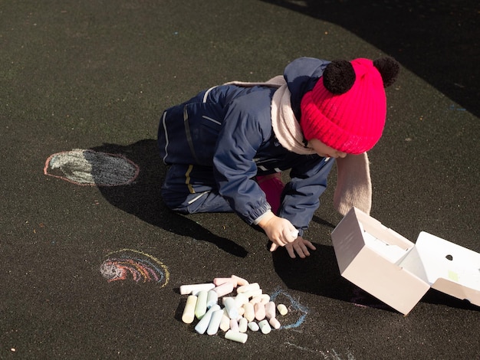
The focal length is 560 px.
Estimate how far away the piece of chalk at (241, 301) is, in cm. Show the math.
Edge pixels: (236, 304), (247, 295)
Real span ≈ 6.3 cm
Span in pixels = √((247 − 236)² + (304 − 295)²) = 14 px
Distance = focal length × real span ÷ span in pixels = 560 × 6.3 ÷ 14 = 252.0 cm
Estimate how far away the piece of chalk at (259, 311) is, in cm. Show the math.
Edge pixels: (259, 302), (260, 320)
Real span ≈ 7.6 cm
Span in pixels = √((260 − 259)² + (320 − 302)²) = 18 px
Distance = focal length × real span ÷ span in pixels = 560 × 7.6 ÷ 18 = 236.4 cm
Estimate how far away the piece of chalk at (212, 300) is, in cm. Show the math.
Edge pixels: (211, 289), (209, 308)
Real span ≈ 7.8 cm
Span in pixels = √((211 − 209)² + (308 − 289)²) = 19 px
Distance = focal length × real span ÷ span in pixels = 560 × 7.8 ÷ 19 = 229.9 cm
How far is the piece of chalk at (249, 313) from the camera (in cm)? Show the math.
Edge pixels: (249, 302), (249, 321)
Real span ≈ 7.9 cm
Span in pixels = 321 − 302 = 19 px
Distance = focal length × real span ÷ span in pixels = 560 × 7.9 ÷ 19 = 232.8 cm
